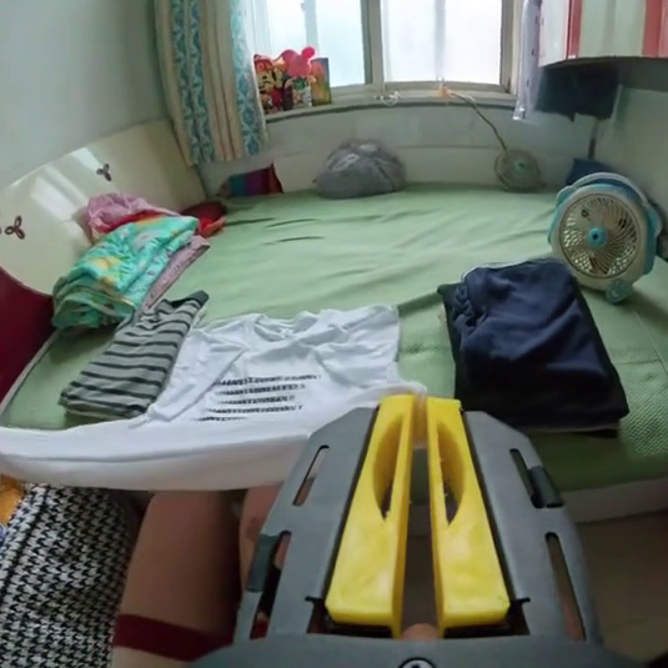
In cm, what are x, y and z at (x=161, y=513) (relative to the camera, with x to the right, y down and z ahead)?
(-28.8, 26.0, 48.2)

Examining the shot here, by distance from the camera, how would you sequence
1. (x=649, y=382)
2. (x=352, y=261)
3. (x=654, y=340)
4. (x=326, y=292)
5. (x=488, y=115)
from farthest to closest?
(x=488, y=115) → (x=352, y=261) → (x=326, y=292) → (x=654, y=340) → (x=649, y=382)

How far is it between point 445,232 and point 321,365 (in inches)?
29.73

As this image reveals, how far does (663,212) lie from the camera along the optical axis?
38.76 inches

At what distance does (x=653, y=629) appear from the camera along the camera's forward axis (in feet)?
1.329

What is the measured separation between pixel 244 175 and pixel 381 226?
108.8 cm

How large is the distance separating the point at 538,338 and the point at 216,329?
0.734m

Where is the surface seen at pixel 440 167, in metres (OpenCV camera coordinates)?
(0.519, -0.917, 1.761)

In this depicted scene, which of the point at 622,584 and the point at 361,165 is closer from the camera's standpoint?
the point at 622,584

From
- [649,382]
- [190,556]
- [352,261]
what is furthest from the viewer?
[352,261]

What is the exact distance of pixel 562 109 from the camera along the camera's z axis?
129.0 centimetres

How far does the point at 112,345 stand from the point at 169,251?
0.514m

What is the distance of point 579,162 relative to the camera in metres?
1.499

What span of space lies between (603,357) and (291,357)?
0.607 m

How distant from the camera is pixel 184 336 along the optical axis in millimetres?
882

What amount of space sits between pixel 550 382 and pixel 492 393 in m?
0.094

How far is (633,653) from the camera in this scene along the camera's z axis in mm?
385

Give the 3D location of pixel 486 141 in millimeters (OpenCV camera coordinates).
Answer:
(729, -1058, 1629)

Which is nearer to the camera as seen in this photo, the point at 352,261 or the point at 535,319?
the point at 535,319

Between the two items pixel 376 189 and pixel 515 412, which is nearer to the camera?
pixel 515 412

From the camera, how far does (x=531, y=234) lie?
110.0cm

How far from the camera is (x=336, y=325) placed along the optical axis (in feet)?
2.580

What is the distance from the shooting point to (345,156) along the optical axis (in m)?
1.727
